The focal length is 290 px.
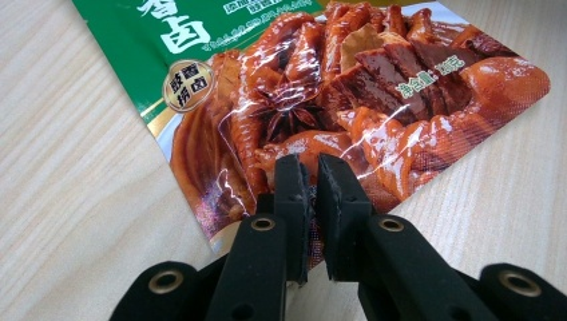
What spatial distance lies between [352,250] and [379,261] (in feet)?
0.047

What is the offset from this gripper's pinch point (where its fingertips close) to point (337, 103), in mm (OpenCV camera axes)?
(13, -31, 7)

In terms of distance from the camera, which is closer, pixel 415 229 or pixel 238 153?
pixel 415 229

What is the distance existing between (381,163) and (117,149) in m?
0.110

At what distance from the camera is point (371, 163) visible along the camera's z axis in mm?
112

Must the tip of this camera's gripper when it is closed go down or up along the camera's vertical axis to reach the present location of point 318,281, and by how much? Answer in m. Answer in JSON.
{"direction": "down", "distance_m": 0.035}

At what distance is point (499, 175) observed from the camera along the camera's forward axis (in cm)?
11.9

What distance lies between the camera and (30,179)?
0.118m

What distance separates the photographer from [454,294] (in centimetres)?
4.8

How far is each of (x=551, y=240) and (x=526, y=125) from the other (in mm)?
52

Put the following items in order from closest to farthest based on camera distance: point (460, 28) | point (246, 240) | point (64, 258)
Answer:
1. point (246, 240)
2. point (64, 258)
3. point (460, 28)

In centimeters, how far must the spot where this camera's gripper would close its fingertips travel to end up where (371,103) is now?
4.2

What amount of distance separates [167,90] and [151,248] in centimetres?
6.7

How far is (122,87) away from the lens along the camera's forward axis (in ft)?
0.454

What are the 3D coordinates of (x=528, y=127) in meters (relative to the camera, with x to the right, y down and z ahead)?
(0.110, -0.015, 0.129)

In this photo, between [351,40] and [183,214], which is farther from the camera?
[351,40]

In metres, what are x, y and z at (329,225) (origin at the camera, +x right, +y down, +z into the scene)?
(0.012, 0.017, 0.079)

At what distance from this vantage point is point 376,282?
0.066m

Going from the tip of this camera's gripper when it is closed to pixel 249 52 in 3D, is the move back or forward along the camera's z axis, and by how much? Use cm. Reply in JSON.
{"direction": "forward", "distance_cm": 2.0}

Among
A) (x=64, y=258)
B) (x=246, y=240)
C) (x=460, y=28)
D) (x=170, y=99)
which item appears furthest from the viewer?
(x=460, y=28)

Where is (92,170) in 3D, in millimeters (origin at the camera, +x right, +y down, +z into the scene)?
(-79, 4, 120)

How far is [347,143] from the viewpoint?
0.113m

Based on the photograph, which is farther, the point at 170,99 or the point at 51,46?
the point at 51,46

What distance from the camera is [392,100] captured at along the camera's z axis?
0.402ft

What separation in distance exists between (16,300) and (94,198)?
1.56 inches

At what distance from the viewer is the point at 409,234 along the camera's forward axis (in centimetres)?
6.5

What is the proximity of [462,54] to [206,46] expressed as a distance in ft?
0.402
